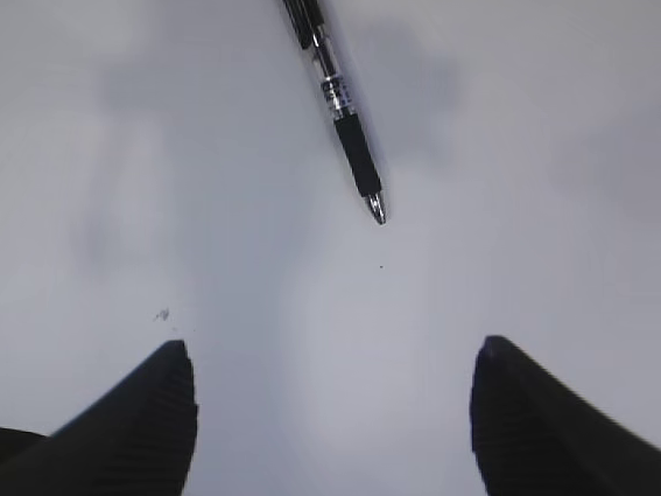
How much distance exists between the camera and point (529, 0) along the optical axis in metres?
0.26

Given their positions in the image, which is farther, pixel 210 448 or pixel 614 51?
pixel 210 448

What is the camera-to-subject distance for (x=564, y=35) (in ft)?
0.87

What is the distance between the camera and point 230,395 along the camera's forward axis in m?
0.29

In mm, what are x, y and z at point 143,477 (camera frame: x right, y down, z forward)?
(-29, 36, 91)

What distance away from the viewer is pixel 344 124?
264 millimetres

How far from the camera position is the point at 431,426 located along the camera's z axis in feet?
0.97

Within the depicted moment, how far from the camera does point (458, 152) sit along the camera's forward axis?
0.28 m

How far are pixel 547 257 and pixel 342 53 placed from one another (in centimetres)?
14.0

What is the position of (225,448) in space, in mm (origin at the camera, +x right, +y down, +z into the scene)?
(-54, 103, 298)

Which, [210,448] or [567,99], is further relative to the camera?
[210,448]

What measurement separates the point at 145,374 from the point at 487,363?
6.2 cm

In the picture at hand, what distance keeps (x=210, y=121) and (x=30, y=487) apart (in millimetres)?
224

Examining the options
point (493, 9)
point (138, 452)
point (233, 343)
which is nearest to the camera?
point (138, 452)

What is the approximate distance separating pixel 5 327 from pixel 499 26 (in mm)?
281

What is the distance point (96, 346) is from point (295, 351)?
10.0 cm

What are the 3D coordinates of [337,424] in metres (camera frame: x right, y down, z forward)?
(0.004, 0.090, 0.295)

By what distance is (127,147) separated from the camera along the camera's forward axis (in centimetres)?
27.6

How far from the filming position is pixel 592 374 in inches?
11.39

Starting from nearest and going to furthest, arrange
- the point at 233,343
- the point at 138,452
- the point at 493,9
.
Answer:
the point at 138,452
the point at 493,9
the point at 233,343

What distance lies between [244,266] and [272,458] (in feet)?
0.33

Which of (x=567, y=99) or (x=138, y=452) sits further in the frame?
(x=567, y=99)

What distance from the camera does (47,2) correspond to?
26.8 cm
